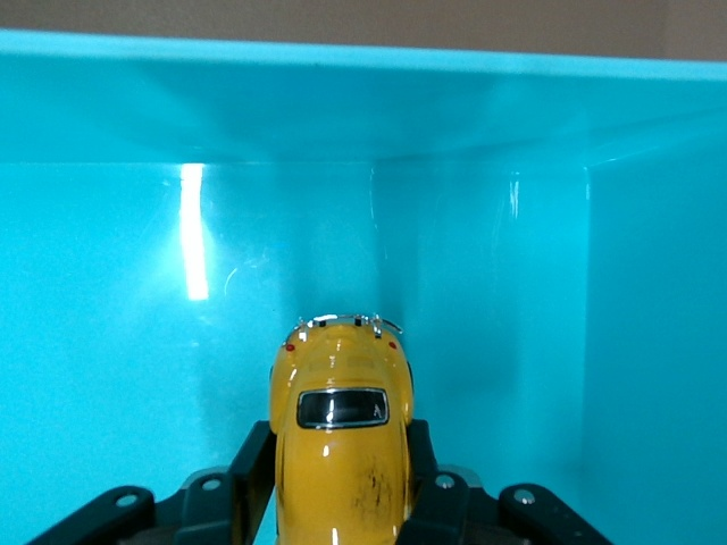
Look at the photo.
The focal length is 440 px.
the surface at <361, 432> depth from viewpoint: 12 centimeters
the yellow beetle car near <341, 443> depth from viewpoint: 12 centimeters
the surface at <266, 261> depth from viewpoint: 19 centimeters
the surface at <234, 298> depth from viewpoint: 19 centimeters
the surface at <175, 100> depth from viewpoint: 11 centimeters
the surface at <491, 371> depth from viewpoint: 22 centimeters
